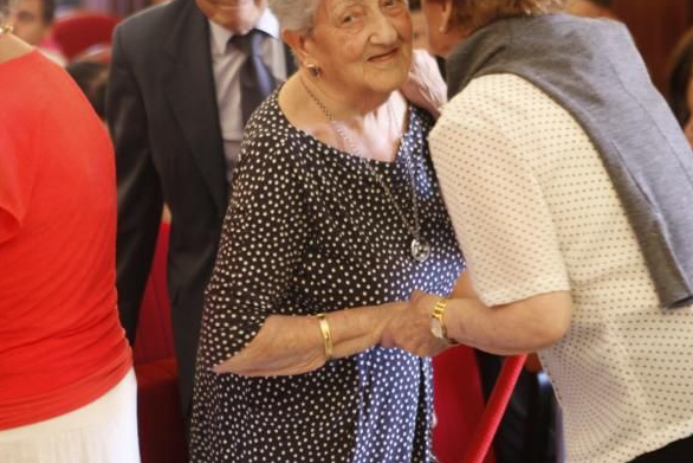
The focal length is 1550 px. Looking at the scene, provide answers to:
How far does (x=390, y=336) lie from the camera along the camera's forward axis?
2298 millimetres

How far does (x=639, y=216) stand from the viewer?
85.4 inches

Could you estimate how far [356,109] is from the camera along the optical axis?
2.38m

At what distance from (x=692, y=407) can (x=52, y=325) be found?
0.91 metres

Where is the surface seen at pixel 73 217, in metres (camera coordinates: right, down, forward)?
(-0.37, -0.02, 2.11)

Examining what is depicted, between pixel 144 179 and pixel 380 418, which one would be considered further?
pixel 144 179

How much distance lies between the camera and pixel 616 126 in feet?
7.17

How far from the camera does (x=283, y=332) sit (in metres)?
2.27

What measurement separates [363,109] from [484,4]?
0.82 feet

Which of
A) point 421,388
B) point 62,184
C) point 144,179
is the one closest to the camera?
point 62,184

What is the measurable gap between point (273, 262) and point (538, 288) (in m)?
0.40

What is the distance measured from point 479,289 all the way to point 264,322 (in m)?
0.33

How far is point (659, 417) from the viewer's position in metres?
2.26

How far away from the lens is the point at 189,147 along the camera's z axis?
2.91 m

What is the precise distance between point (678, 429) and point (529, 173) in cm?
44

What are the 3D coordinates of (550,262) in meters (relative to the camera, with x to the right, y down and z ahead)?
(0.28, 0.04, 2.14)

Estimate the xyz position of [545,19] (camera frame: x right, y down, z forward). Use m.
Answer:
(0.29, -0.31, 2.27)

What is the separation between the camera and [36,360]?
210 cm

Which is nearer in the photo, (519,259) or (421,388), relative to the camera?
(519,259)

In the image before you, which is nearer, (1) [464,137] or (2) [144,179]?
(1) [464,137]

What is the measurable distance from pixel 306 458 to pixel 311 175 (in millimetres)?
444

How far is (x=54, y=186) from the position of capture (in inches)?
81.6

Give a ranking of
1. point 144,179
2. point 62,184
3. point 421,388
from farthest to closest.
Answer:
1. point 144,179
2. point 421,388
3. point 62,184
